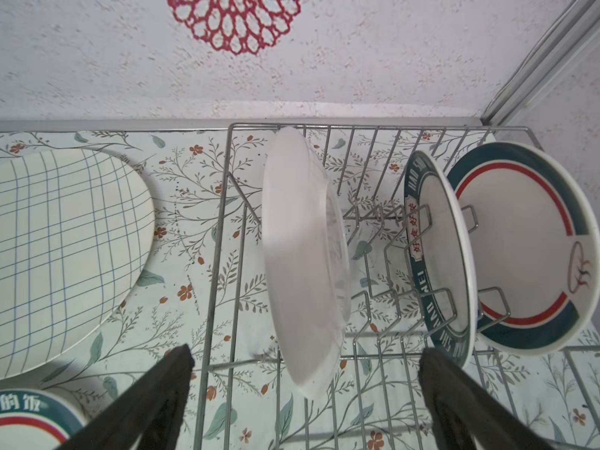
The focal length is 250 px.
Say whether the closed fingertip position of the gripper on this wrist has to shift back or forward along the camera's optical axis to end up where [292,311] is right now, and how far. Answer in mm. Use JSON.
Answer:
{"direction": "forward", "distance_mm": 40}

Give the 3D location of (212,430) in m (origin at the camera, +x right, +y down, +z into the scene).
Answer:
(-0.085, 0.189, 0.253)

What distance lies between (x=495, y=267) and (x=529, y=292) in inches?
1.40

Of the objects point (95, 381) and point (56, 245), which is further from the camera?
point (56, 245)

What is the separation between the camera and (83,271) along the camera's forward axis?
300 millimetres

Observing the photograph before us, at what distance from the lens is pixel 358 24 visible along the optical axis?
1.093ft

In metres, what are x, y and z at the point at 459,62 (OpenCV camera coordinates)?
(0.255, -0.241, 0.388)

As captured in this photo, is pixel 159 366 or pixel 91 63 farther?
pixel 91 63

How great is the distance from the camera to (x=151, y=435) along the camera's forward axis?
80 mm

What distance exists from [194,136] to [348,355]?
363 mm

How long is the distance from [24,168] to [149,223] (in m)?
0.192

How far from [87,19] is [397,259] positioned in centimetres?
47.2

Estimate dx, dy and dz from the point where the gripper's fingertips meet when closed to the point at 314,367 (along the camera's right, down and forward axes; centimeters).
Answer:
(0.6, 3.0, 5.4)

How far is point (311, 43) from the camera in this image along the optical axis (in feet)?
1.149

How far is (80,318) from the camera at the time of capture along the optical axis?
279 millimetres

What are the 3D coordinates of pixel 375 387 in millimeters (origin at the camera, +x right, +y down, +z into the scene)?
(81, 162, 268)

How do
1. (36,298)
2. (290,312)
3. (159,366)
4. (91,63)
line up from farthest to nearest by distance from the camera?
(91,63) > (36,298) > (290,312) > (159,366)

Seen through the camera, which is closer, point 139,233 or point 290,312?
point 290,312

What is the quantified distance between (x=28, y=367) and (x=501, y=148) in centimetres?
48.4

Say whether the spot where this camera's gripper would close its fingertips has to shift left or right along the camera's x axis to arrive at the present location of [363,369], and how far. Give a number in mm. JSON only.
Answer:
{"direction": "right", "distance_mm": 67}

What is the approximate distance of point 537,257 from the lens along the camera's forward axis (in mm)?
201

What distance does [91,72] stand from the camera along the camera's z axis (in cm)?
35.9

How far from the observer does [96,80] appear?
0.370m

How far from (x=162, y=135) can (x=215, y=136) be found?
0.077 meters

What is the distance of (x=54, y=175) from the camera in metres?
0.344

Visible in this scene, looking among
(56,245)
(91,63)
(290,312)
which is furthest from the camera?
(91,63)

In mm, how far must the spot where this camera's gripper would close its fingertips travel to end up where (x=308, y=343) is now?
51
